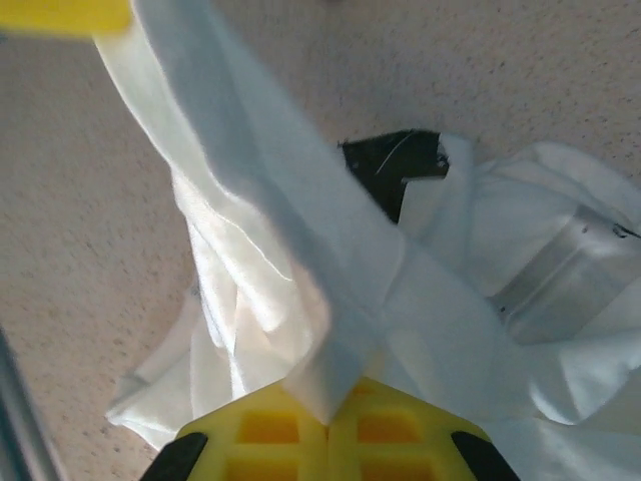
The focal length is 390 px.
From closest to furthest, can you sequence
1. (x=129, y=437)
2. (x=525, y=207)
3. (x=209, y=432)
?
(x=209, y=432) < (x=525, y=207) < (x=129, y=437)

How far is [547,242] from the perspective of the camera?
0.197 meters

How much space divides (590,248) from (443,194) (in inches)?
2.94

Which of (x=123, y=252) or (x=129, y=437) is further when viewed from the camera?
(x=123, y=252)

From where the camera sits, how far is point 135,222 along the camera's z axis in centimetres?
31.4

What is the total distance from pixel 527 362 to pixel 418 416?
0.437 ft

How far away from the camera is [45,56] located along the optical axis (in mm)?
412

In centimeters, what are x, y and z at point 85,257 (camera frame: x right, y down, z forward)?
(-18.8, 1.0, 30.9)

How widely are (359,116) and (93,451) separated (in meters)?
0.305

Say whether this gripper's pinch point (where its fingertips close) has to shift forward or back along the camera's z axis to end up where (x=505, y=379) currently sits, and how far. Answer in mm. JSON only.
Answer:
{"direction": "forward", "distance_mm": 79}

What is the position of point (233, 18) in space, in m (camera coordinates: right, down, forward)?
(-0.087, -0.224, 0.386)

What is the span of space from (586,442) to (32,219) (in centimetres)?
41.0

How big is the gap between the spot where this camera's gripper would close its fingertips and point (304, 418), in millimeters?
25

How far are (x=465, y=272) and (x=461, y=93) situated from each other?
180mm

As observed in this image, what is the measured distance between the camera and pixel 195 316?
10.66 inches

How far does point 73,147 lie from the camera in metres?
0.356

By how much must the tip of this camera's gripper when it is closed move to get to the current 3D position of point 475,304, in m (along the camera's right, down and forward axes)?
(0.064, -0.009, 0.074)

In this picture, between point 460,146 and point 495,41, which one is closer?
point 460,146

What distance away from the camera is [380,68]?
0.333 meters

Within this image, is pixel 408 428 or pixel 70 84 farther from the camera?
pixel 70 84

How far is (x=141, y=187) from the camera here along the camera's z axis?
32.6 centimetres

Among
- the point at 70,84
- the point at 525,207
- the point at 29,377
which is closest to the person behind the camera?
the point at 525,207

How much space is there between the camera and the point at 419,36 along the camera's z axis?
33.9cm

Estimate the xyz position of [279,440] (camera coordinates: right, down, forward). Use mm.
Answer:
(-8, 35, 70)

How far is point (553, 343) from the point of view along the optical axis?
0.595 ft

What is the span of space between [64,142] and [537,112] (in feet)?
1.334

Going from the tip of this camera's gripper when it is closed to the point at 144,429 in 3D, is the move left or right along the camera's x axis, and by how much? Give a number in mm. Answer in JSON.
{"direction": "left", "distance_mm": 110}
